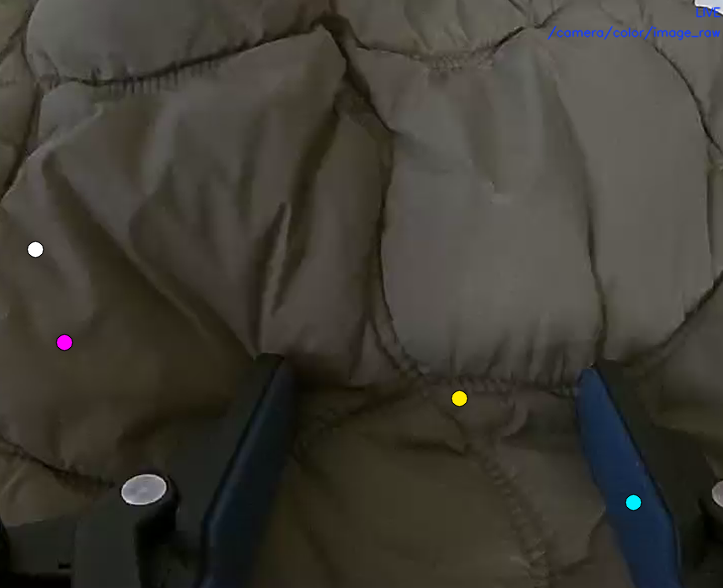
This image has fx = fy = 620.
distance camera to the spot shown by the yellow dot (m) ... 0.118
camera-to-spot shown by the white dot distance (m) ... 0.111
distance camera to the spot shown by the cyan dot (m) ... 0.081
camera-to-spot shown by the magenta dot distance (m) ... 0.105
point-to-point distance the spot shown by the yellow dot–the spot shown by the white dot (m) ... 0.087
